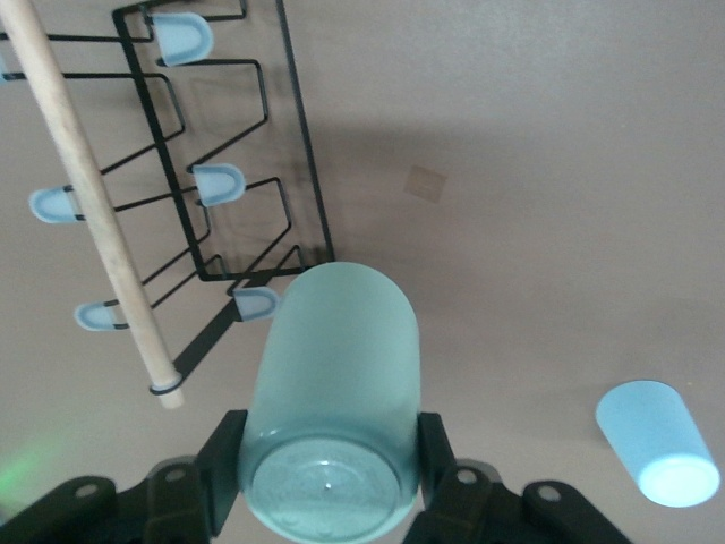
the surface at (636, 147) depth (from camera): 32.1 centimeters.
the surface at (69, 358) distance from viewpoint: 49.7 centimeters.
camera depth of the surface at (564, 179): 33.8 centimeters.
lens-to-surface at (284, 33) distance: 32.3 centimeters.
the surface at (266, 455) or the surface at (151, 334) nearer camera: The surface at (266, 455).
the surface at (74, 348) observed depth: 48.9 centimeters.
the surface at (151, 334) distance from the surface at (564, 179): 30.9 centimeters.
the surface at (74, 348) / the surface at (69, 358) distance: 1.8 centimeters.
